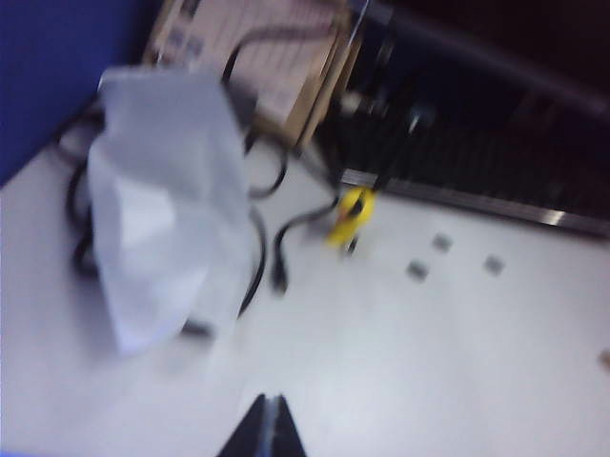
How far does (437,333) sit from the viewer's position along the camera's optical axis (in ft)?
1.074

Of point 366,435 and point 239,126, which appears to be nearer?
point 366,435

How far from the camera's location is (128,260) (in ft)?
0.745

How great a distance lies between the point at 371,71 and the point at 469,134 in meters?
0.157

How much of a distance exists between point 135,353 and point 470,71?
0.561m

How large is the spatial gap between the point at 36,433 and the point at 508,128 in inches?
26.14

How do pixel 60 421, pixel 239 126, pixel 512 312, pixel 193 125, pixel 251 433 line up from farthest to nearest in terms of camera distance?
1. pixel 239 126
2. pixel 512 312
3. pixel 193 125
4. pixel 60 421
5. pixel 251 433

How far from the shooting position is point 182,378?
229 millimetres

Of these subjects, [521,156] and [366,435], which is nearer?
[366,435]

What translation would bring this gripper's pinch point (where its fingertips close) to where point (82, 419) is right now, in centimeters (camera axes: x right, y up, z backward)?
(-9.6, -4.9, -10.3)

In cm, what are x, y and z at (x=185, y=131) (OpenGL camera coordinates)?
(-9.5, 7.3, -32.3)

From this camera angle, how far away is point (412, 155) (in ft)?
1.591

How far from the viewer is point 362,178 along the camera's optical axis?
447mm

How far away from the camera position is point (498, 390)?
0.999 ft

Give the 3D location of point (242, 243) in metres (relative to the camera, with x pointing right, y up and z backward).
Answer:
(-0.049, -0.009, -0.297)

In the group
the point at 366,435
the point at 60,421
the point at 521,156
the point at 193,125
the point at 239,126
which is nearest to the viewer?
the point at 60,421

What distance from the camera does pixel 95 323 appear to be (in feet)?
0.775

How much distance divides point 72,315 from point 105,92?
18.9cm

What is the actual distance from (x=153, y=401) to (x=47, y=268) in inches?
4.08

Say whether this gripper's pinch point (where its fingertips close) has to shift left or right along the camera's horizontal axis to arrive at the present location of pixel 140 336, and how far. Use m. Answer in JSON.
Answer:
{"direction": "left", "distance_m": 0.072}

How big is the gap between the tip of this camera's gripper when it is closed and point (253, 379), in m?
0.158

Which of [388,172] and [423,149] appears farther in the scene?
[423,149]

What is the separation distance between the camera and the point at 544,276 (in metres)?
0.455

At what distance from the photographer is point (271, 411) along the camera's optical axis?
8.8 cm

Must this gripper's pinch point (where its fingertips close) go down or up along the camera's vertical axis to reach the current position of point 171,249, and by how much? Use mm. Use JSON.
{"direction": "up", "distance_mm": 26}

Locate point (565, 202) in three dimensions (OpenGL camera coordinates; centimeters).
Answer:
(31.7, 3.4, -54.7)

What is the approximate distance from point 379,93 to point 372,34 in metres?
0.093
